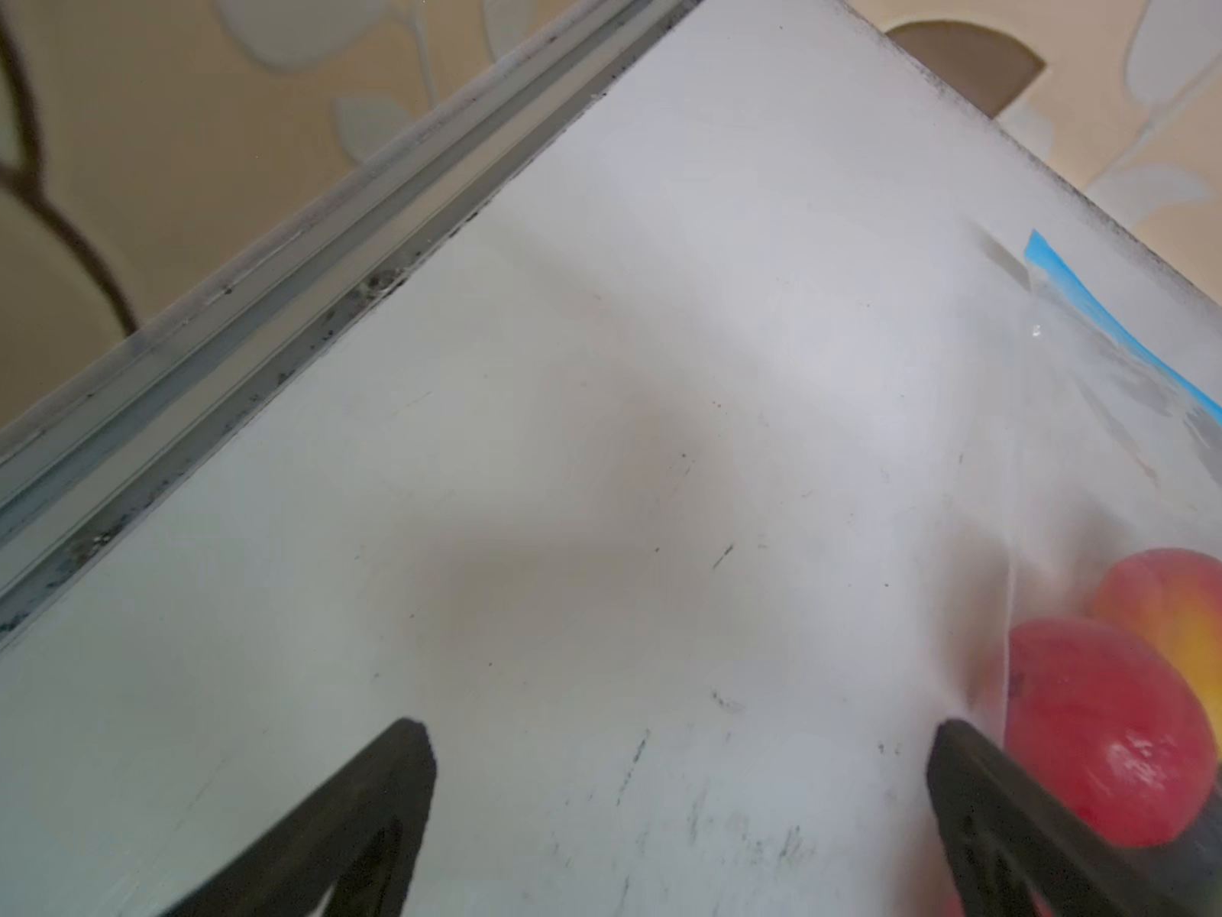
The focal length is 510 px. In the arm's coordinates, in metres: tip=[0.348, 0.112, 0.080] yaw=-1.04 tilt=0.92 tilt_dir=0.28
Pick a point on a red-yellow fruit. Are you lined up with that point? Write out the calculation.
Red-yellow fruit: pixel (1170, 594)
Spot straight below the gripper: (605, 732)
Error right in the picture ≈ 0.207 m
Error up in the picture ≈ 0.041 m
Picture right, in the arm's axes = (cos(yaw), sin(yaw)) = (cos(-1.04), sin(-1.04)) = (0.506, -0.862)
Picture up, in the arm's axes = (-sin(yaw), cos(yaw)) = (0.862, 0.506)
Move = error right × picture right + error up × picture up = 0.207 × (0.506, -0.862) + 0.041 × (0.862, 0.506) = (0.140, -0.158) m
Target = tip + move = (0.348, 0.112) + (0.140, -0.158) = (0.488, -0.046) m
Distance to move = √(0.140² + (-0.158)²) = 0.211 m
Lined up (within 0.02 m)? 0.211 ≥ 0.02, so no
